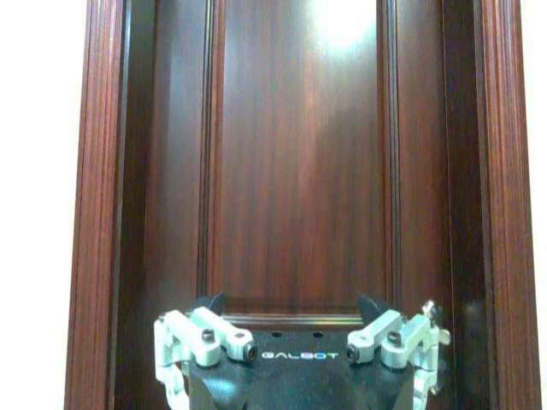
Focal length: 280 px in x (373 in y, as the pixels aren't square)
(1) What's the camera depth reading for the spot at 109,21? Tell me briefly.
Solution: 0.530 m, roughly.
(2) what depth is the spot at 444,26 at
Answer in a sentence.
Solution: Its depth is about 0.629 m.
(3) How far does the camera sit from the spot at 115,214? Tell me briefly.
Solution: Maybe 0.505 m.
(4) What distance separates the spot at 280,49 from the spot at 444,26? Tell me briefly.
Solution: Looks like 0.374 m.
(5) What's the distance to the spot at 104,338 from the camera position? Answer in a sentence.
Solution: It's 0.480 m away.
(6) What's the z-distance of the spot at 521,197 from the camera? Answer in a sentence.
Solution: The depth is 0.498 m.
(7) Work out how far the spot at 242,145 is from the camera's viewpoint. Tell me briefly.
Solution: 0.621 m, roughly.
